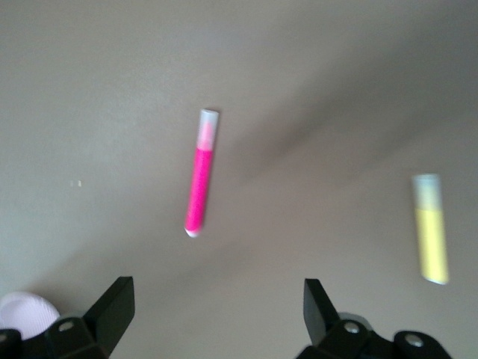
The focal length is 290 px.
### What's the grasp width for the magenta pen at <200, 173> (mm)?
approximately 18mm

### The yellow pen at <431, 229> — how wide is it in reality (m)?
approximately 0.030m

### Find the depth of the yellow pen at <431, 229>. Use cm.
approximately 30.4cm

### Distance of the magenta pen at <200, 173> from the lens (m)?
approximately 0.297m

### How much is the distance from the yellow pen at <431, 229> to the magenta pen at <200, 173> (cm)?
approximately 25.1cm

